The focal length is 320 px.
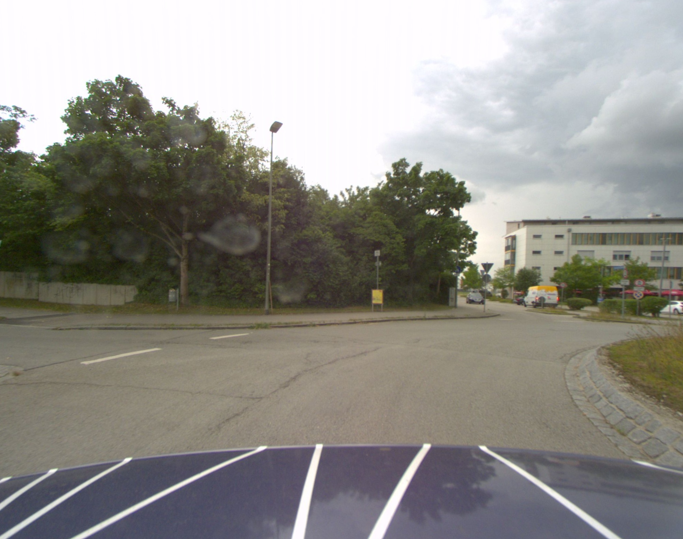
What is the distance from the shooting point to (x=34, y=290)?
18.5 metres

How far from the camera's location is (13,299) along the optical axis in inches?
728

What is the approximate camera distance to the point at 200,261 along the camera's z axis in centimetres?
1623

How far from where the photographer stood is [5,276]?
19.2m

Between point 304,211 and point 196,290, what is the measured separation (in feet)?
24.4

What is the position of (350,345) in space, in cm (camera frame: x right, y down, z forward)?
(20, 208, 863)

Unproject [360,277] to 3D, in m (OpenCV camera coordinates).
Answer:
(1.08, 0.54, 19.35)

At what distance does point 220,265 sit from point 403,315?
987 cm

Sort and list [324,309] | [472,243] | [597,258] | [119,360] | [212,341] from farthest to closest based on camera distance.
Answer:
[597,258]
[472,243]
[324,309]
[212,341]
[119,360]

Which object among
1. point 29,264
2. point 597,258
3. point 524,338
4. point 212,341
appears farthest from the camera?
point 597,258

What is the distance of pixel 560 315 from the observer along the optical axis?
25.4 meters

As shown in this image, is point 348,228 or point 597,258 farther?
point 597,258

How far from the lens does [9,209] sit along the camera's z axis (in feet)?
43.2

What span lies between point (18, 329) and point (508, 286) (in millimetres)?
65810

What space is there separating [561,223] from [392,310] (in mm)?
55354

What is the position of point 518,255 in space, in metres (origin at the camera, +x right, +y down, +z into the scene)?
(32.96, -2.46, 62.55)

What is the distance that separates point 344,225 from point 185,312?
11.4m

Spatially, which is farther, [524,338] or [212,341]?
[524,338]

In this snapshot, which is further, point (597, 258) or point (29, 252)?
point (597, 258)

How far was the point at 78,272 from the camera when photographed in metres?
16.2

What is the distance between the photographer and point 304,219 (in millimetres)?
19250

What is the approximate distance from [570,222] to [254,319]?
6535 centimetres

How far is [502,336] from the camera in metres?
11.0
